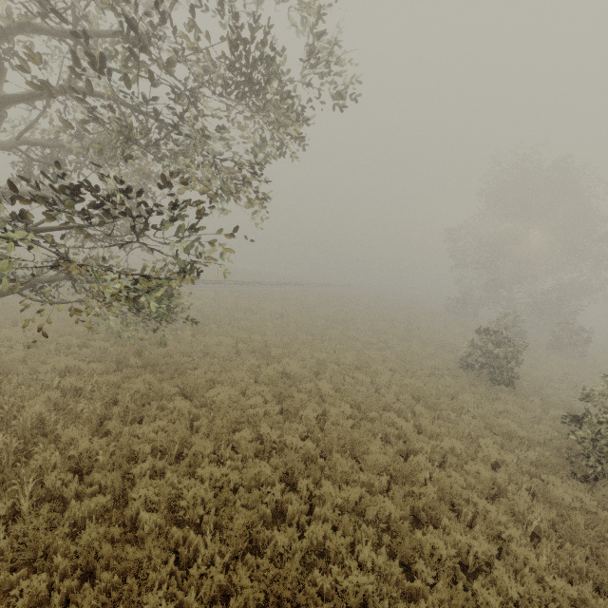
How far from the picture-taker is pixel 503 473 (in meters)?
7.84

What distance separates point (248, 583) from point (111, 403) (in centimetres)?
641

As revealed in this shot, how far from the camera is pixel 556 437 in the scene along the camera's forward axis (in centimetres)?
1061

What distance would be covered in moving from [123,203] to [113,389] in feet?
20.2

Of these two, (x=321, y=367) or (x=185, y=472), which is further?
(x=321, y=367)

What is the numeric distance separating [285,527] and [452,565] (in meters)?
2.95

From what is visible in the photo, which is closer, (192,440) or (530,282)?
(192,440)

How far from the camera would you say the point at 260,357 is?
13.8 metres

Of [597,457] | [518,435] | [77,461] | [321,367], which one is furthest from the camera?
[321,367]

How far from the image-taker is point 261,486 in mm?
6684

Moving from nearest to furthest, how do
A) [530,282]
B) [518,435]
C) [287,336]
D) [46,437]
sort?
[46,437], [518,435], [287,336], [530,282]

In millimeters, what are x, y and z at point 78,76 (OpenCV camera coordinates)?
(-3723, -3754, 5016)

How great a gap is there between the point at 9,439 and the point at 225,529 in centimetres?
470

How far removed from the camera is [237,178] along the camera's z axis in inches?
253

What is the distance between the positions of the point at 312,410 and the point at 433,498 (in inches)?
147

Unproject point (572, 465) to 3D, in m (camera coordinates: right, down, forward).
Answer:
(7.97, 4.78, 9.02)

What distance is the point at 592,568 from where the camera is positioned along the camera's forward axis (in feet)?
17.8

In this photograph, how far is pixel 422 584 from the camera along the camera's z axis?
482cm

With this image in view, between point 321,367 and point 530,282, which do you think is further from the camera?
point 530,282

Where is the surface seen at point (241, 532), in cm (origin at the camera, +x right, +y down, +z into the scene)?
(-100, 368, 489)

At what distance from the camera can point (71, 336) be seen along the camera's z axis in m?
12.2

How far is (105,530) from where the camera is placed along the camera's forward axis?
5.18 m
